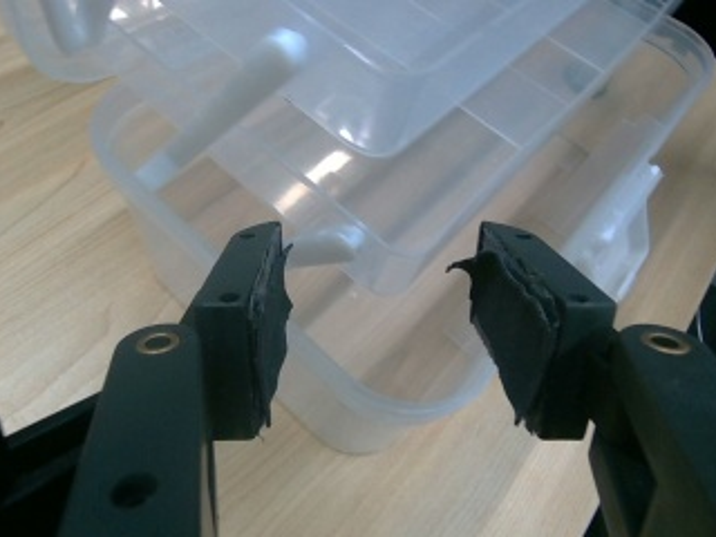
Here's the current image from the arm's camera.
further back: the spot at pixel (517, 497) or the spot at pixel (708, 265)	The spot at pixel (708, 265)
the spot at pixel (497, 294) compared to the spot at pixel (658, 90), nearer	The spot at pixel (497, 294)
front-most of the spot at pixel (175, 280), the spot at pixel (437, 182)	The spot at pixel (175, 280)
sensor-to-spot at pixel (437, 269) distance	31 centimeters
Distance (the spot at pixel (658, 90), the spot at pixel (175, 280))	46 centimeters
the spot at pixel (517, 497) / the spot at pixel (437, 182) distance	20 centimeters
